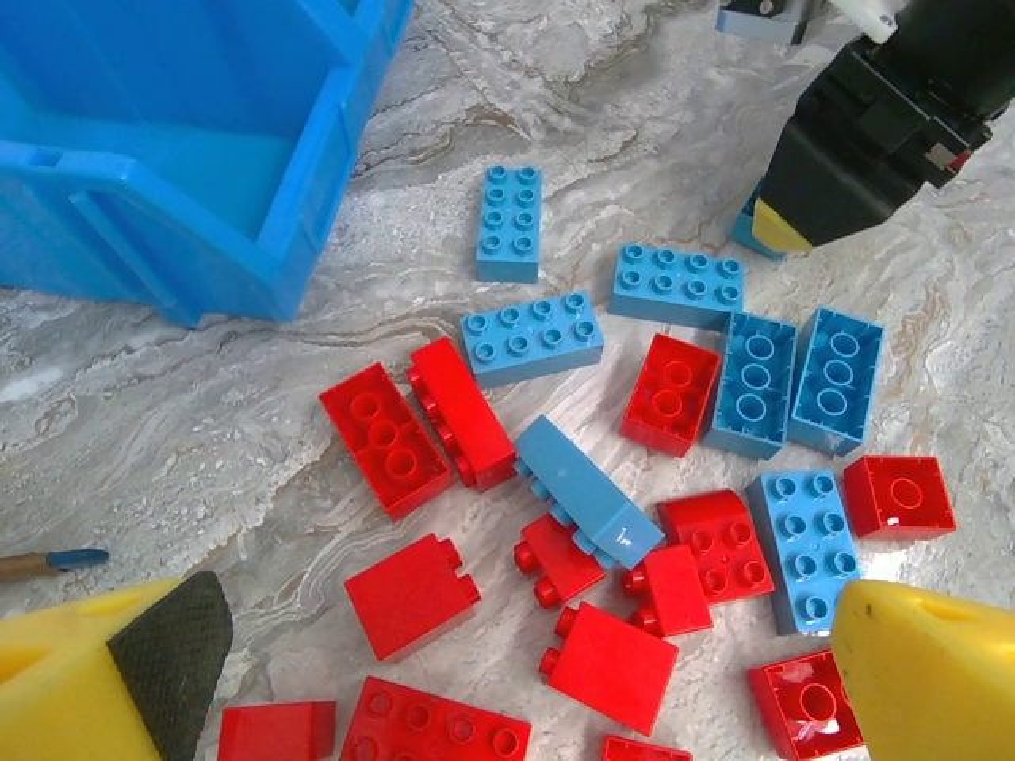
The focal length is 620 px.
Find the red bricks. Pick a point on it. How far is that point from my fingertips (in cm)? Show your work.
Where the fingertips would meet: at (524, 615), depth ≈ 9.3 cm
Red bricks: at (381, 436), depth ≈ 27.4 cm
Forward = object depth − fingertip depth = 27.4 − 9.3 = 18.1 cm
Right of the fingertips ≈ -6.0 cm
Down from the fingertips ≈ -1.1 cm
Straight-line distance = √(forward² + right² + down²) = √(18.1² + (-6.0)² + (-1.1)²) = 19.1 cm
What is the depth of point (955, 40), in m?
0.222
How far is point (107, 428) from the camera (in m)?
0.295
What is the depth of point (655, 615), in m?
0.230
